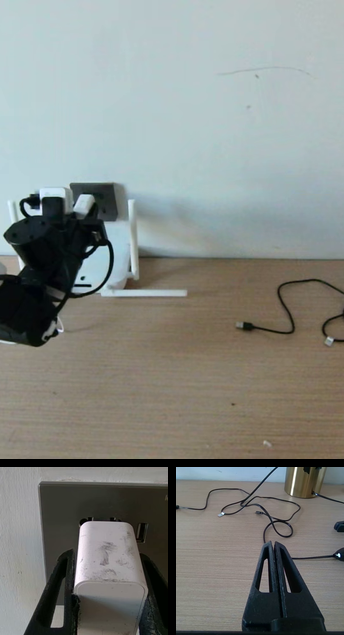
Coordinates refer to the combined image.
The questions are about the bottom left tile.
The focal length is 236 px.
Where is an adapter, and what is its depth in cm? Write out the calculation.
Position in the image: (109, 579)
Edge pixels: (73, 590), (147, 593)
Span in pixels = √((147 − 73)² + (593 − 590)²) = 74 px
Physical span ≈ 3.0 cm
Depth = focal length × physical span ÷ span in pixels = 236 × 3.0 ÷ 74 = 9.6 cm
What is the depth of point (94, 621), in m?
0.108
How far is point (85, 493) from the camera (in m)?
0.132
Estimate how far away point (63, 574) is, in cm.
11.4
